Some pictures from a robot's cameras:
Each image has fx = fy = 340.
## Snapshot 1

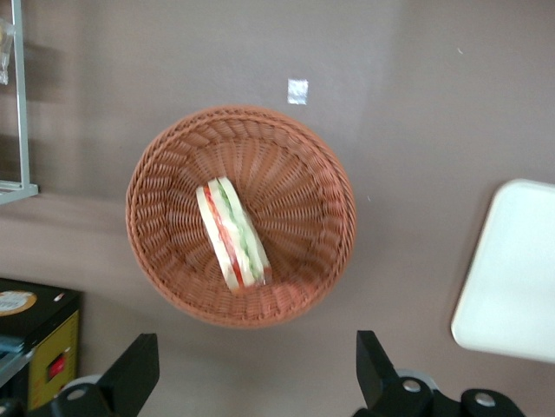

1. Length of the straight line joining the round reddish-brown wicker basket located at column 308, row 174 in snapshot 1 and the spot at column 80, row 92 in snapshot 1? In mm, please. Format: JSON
{"value_mm": 324}
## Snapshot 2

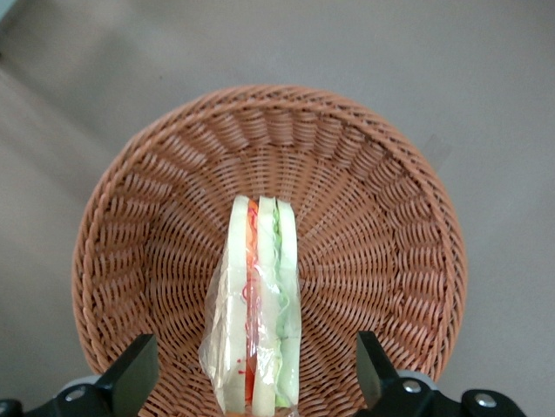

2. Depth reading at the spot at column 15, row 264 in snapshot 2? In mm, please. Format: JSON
{"value_mm": 293}
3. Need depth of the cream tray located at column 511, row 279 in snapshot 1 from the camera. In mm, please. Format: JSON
{"value_mm": 505}
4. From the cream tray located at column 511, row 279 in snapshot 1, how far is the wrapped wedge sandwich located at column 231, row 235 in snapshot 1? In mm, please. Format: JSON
{"value_mm": 426}
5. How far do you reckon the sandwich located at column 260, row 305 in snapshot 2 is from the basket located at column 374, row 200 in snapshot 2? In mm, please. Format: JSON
{"value_mm": 143}
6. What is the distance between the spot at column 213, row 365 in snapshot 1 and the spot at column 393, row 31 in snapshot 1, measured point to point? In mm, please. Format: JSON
{"value_mm": 553}
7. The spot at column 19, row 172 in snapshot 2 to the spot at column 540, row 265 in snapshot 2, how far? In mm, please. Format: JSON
{"value_mm": 481}
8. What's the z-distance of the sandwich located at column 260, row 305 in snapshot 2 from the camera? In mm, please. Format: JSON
{"value_mm": 212}
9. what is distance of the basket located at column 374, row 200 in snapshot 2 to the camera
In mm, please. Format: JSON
{"value_mm": 295}
